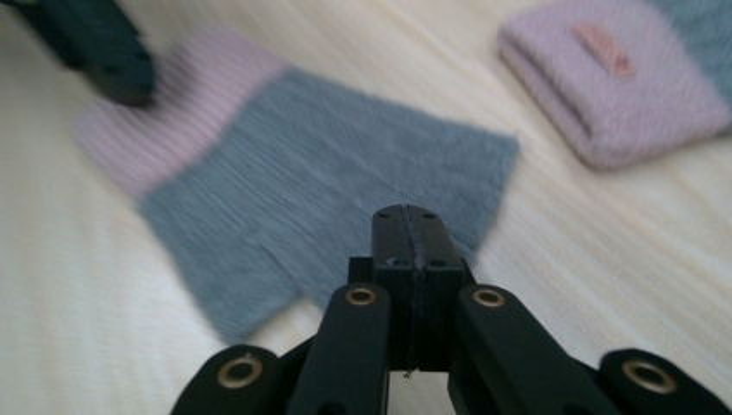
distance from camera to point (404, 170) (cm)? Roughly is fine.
15cm
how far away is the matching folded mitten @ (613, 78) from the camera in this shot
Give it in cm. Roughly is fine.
14cm
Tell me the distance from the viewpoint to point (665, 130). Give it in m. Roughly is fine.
0.14m
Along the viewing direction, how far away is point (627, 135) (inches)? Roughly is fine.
5in
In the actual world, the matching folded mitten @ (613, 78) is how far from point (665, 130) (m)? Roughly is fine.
0.03m
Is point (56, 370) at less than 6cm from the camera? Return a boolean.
false
